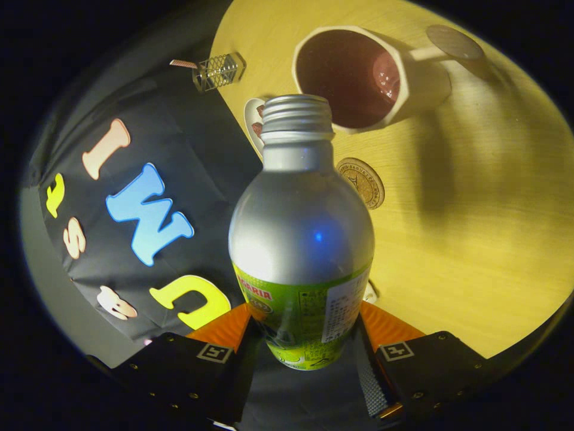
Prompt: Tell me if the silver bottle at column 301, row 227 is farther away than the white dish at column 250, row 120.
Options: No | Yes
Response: No

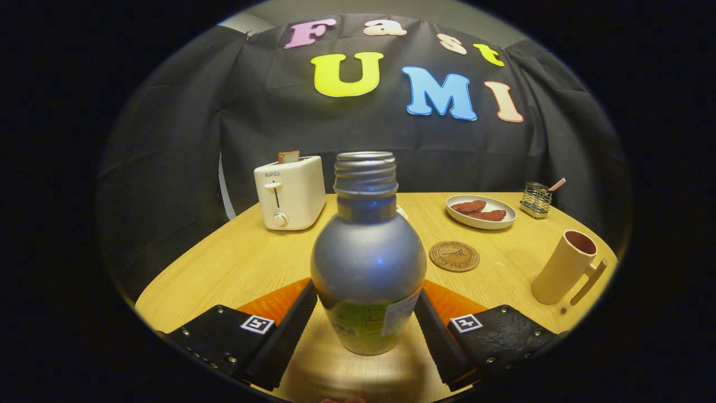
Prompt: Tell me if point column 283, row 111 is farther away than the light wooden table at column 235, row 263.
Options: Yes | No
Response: Yes

